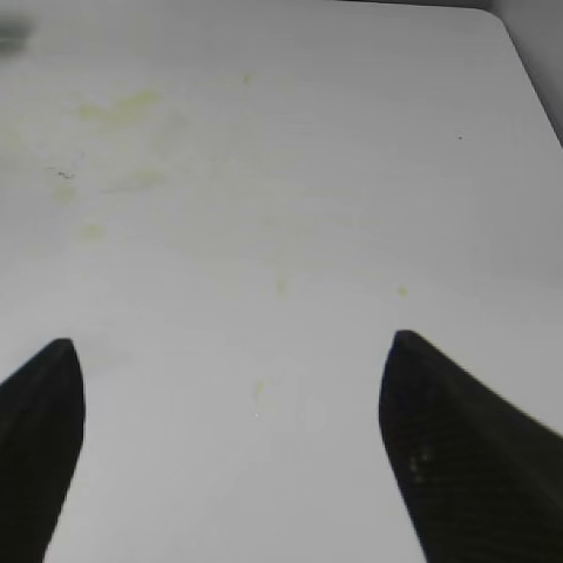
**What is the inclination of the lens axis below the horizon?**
About 53°.

